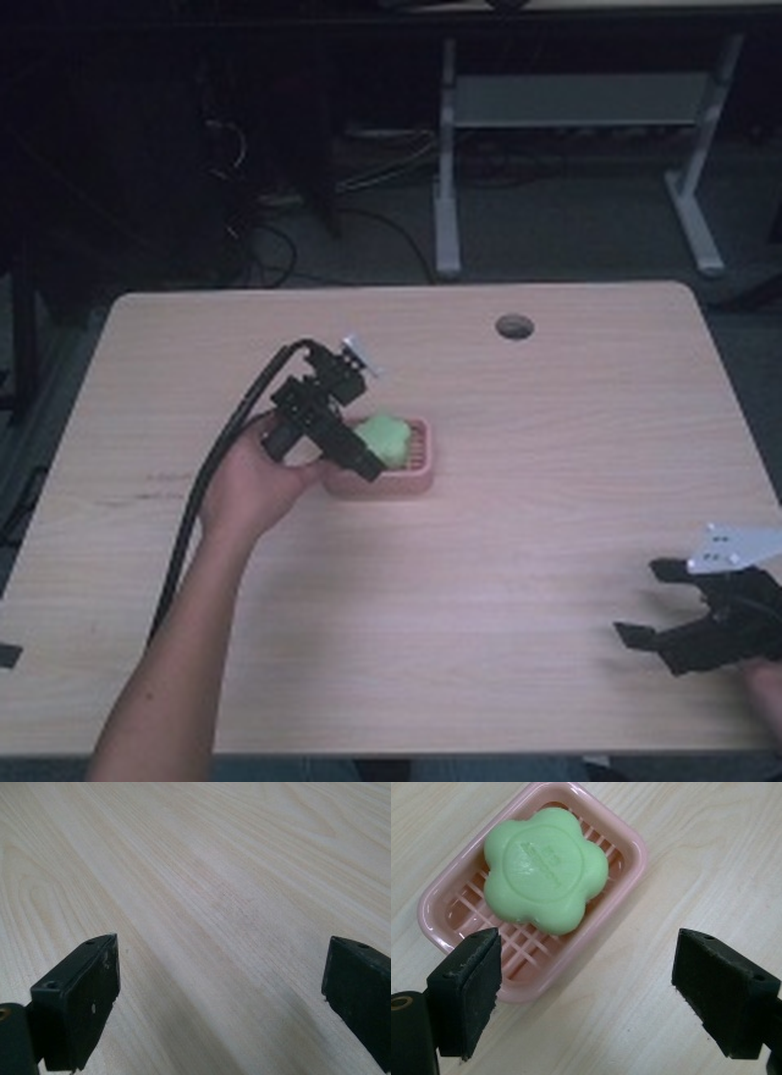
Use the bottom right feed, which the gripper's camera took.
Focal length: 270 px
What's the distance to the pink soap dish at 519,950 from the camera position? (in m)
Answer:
0.158
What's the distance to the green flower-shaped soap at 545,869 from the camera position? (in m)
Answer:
0.127
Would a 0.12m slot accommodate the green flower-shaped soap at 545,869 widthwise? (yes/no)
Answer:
Yes
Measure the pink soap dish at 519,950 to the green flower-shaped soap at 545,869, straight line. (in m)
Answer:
0.055
